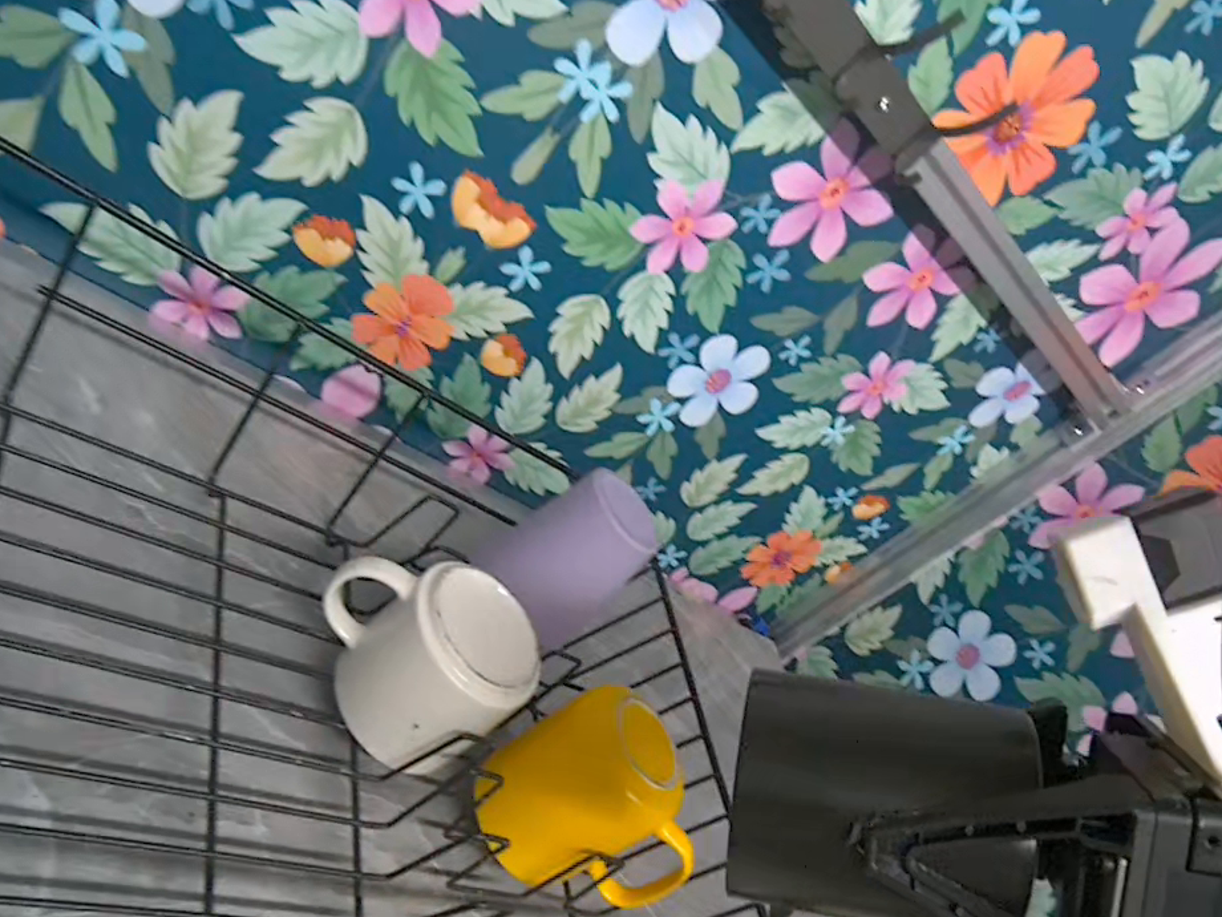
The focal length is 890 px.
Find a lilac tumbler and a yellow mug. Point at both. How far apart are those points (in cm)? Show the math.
Lilac tumbler: at (571, 556), depth ≈ 54.1 cm
Yellow mug: at (589, 772), depth ≈ 46.8 cm
Difference in the image plane ≈ 10.9 cm
Depth difference = 54.1 − 46.8 = 7.3 cm
Distance = √(difference in the image plane² + depth difference²) = √(10.9² + 7.3²) = 13.1 cm
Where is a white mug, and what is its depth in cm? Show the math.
Position in the image: (438, 673)
Edges: (334, 674), (537, 648)
Apparent span = √((537 − 334)² + (674 − 648)²) = 205 px
Real span ≈ 10.9 cm
Distance = focal length × real span / apparent span = 890 × 10.9 / 205 = 47.3 cm
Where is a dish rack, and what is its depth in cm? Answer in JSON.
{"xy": [67, 799], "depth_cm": 38.3}
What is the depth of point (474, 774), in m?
0.560
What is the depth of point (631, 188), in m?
0.611
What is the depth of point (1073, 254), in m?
0.719
